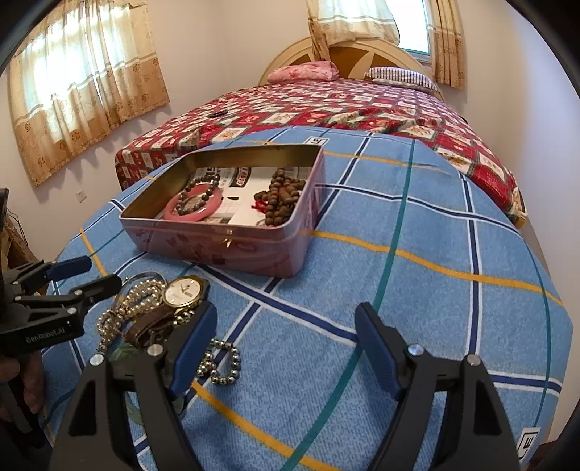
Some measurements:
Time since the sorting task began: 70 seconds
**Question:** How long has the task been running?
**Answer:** The task has been running for 70 seconds.

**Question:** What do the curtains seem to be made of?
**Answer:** Patterned fabric

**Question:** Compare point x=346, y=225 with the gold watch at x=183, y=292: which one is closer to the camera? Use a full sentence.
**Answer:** Checking point x=346, y=225 against the gold watch at x=183, y=292, the one with less depth is the gold watch at x=183, y=292.

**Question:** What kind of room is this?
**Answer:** Bedroom

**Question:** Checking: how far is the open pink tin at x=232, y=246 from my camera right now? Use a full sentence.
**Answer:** The depth at the open pink tin at x=232, y=246 is 15.7 cm.

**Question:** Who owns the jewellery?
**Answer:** Can't tell from the photo

